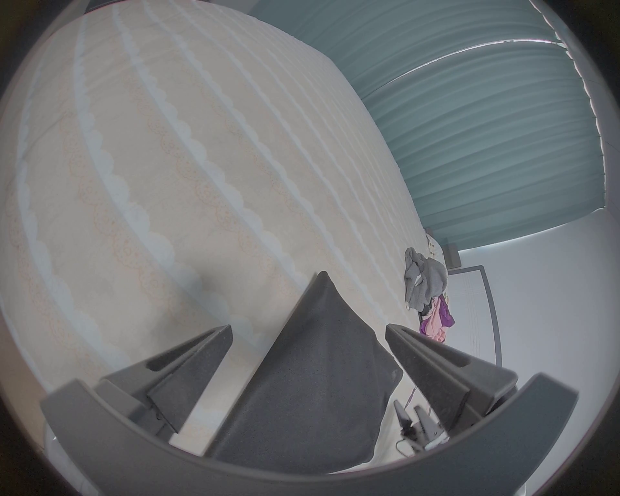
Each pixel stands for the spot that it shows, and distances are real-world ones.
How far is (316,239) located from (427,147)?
1.502m

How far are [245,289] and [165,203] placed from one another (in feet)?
0.308

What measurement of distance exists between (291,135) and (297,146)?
20mm

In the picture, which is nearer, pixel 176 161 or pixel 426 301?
pixel 176 161

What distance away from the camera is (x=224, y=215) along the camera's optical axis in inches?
5.31

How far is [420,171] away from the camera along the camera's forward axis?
47.57 inches

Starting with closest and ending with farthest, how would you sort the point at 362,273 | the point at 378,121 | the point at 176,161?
the point at 176,161 < the point at 362,273 < the point at 378,121

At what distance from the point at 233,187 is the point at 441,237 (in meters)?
1.982

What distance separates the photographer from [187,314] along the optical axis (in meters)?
0.098

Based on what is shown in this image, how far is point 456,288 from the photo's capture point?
1.088m

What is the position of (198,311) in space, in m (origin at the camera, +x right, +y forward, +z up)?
(-0.081, 0.104, -0.046)

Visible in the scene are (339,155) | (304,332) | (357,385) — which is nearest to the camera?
(304,332)

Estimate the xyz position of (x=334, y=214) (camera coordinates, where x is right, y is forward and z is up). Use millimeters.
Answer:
(38, 254, 52)

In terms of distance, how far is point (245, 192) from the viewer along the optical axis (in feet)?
0.503

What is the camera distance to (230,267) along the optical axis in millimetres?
130

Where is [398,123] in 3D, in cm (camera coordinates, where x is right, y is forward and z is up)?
(71.4, 105.2, 100.5)

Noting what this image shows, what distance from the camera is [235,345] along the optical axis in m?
0.116

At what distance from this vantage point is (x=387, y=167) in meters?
0.665

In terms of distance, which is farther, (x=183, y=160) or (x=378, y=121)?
(x=378, y=121)

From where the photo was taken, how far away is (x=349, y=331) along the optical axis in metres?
0.202

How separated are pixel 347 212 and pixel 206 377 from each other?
0.926 feet

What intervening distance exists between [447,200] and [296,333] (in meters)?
1.734

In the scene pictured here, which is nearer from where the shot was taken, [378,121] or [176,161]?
[176,161]
